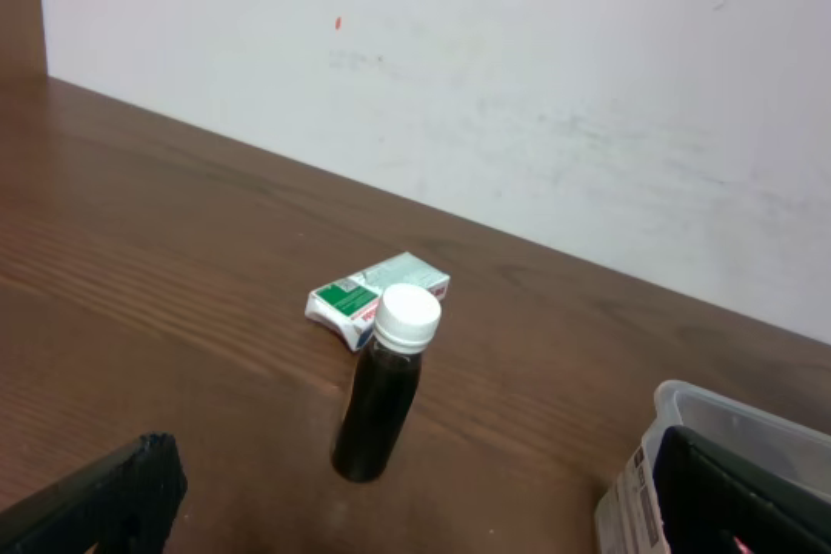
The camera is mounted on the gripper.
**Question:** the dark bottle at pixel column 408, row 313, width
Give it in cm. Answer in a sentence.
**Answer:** The dark bottle at pixel column 408, row 313 is approximately 3 centimeters in width.

